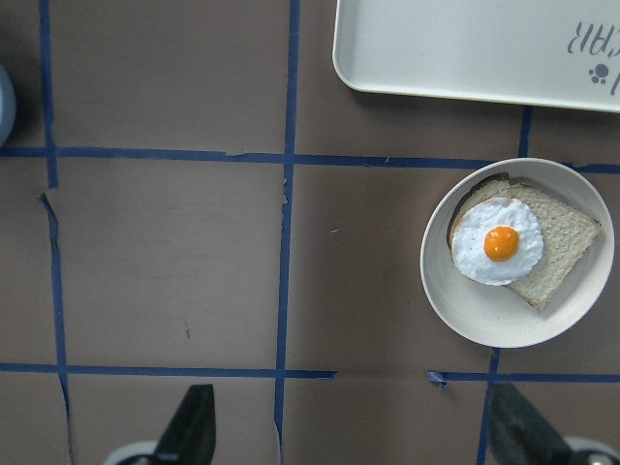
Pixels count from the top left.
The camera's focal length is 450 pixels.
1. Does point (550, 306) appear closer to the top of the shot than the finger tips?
yes
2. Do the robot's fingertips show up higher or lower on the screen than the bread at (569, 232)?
lower
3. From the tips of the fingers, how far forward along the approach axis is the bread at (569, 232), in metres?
0.306
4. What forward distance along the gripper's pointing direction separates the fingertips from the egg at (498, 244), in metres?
0.292
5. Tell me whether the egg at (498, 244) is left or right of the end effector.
right
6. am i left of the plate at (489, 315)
yes
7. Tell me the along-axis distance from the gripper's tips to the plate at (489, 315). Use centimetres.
32.9
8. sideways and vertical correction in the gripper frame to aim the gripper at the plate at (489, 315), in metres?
0.179 right, 0.069 down
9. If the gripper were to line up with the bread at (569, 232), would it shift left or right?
right
